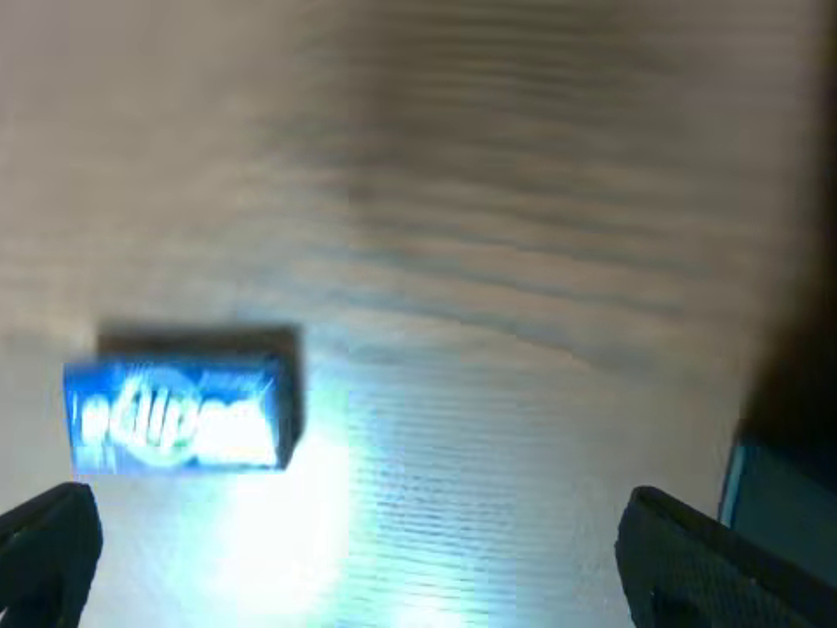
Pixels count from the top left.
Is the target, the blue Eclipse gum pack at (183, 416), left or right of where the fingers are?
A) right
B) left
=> B) left
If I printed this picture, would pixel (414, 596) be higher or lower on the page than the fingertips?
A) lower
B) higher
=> A) lower
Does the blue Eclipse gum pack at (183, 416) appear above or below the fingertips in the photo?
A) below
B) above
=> B) above
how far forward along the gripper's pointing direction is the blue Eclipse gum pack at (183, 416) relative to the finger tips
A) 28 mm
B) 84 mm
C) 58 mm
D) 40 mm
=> B) 84 mm
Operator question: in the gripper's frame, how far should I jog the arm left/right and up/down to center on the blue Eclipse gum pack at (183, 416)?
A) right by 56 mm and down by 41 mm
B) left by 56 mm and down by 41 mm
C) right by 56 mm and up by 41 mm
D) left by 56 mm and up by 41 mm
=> B) left by 56 mm and down by 41 mm
